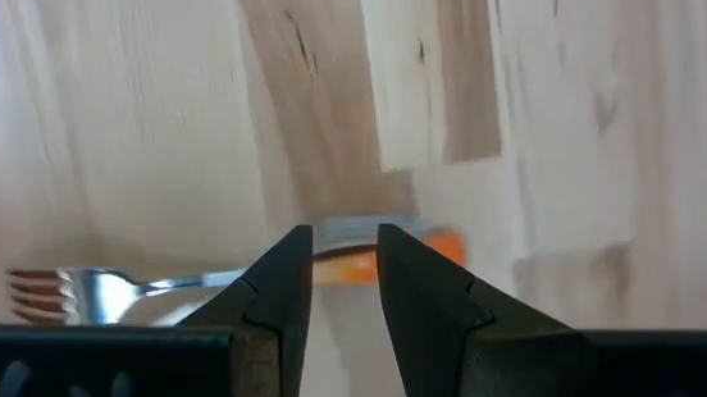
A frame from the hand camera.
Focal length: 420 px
Measure the sideways offset of the orange-handled fork at [94, 287] from the jaws. Give it in cm. 9.0 to the left
Would the orange-handled fork at [94, 287] remain out ahead of the end effector after it moves 5.3 centimeters forward? Yes or no? no
